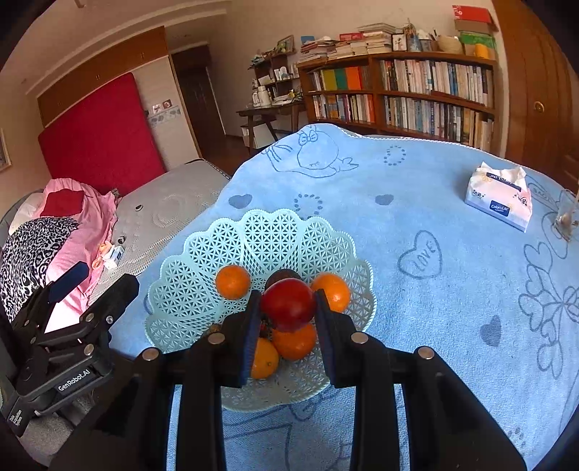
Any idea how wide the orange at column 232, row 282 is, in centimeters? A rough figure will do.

Roughly 4cm.

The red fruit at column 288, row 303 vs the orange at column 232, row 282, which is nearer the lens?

The red fruit.

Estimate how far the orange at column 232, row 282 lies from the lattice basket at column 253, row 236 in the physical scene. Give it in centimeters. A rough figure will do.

Roughly 7cm.

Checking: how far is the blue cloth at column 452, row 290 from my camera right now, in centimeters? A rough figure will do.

Roughly 19cm.

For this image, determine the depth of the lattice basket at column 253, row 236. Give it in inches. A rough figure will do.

Roughly 11in.

